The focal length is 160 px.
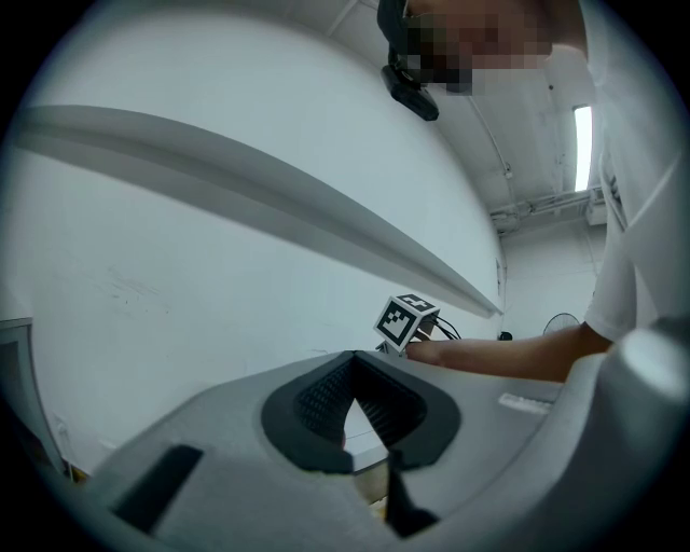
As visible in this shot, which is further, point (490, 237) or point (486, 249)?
point (490, 237)

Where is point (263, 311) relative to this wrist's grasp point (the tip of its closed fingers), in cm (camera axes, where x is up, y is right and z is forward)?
(-5.9, -26.8, 36.2)

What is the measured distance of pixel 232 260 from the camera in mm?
437

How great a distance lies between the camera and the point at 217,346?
0.38 metres

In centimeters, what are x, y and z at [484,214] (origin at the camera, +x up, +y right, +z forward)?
(91.1, 204.7, 190.6)

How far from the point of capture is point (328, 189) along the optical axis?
0.47 metres

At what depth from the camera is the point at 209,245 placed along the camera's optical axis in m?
0.40

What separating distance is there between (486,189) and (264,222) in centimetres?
301.8

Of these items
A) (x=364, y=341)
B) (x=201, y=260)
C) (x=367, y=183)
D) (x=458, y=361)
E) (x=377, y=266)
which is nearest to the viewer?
(x=458, y=361)

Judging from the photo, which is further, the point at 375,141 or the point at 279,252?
the point at 375,141

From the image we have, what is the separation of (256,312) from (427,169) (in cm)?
122.3

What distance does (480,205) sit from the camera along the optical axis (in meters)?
1.80

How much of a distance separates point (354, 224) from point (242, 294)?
48.7 cm

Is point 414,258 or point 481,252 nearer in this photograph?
point 414,258

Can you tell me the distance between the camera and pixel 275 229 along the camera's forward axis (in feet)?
1.71

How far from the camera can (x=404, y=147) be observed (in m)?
0.77

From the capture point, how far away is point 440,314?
1068 mm

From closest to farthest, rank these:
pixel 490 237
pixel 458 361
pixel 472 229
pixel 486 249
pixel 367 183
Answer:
pixel 458 361 < pixel 367 183 < pixel 472 229 < pixel 486 249 < pixel 490 237

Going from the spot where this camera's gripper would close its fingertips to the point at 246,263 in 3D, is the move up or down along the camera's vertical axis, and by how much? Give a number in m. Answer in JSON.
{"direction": "up", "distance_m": 0.090}

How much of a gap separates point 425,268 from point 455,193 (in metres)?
0.81

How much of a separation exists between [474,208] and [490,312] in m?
1.63

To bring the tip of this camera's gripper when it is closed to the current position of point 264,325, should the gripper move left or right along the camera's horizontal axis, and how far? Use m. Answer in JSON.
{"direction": "left", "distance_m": 0.265}

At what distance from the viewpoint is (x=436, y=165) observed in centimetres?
100.5

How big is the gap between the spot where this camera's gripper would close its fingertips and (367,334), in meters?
0.61

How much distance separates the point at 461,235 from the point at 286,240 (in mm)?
1237

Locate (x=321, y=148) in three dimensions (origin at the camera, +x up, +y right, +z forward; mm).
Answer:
(422, -82, 456)

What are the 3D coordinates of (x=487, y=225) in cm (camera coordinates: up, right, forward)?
(73.9, 210.7, 192.6)
